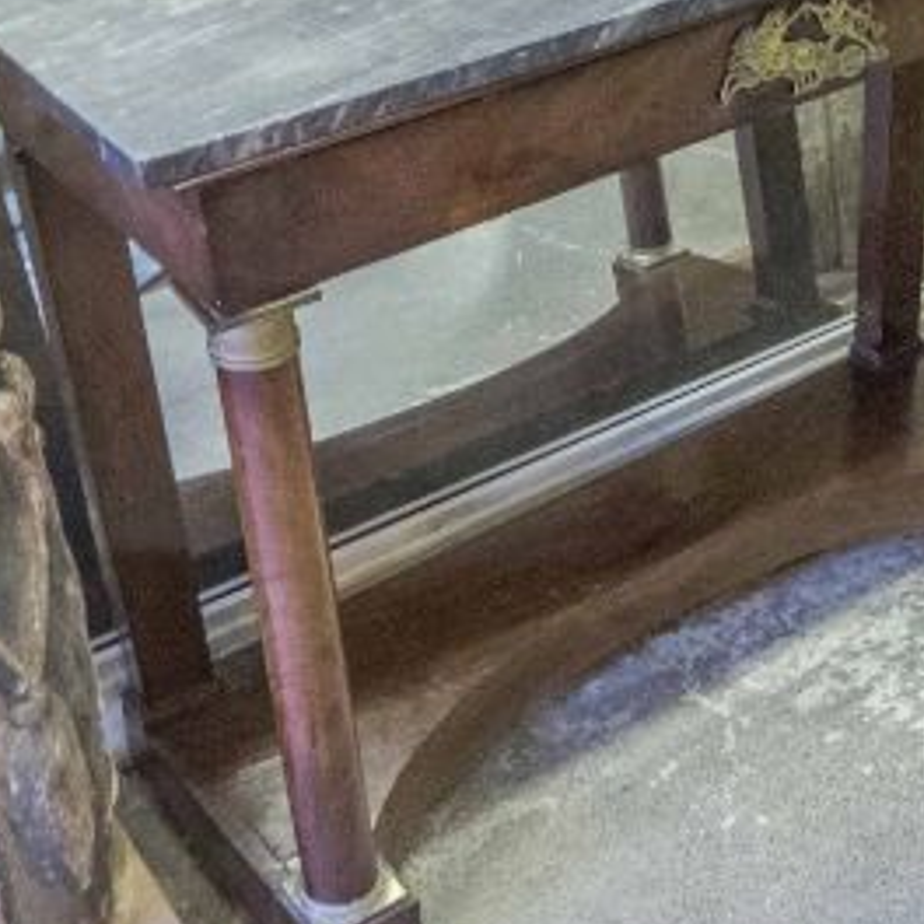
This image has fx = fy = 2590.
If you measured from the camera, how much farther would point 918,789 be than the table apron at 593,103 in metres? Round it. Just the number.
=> 0.5
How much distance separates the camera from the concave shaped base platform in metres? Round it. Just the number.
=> 2.7
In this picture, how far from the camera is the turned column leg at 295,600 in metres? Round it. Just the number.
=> 2.2
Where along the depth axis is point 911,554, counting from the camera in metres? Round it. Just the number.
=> 3.0
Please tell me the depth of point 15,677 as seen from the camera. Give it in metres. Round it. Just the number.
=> 2.2
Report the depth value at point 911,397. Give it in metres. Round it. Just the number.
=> 3.1
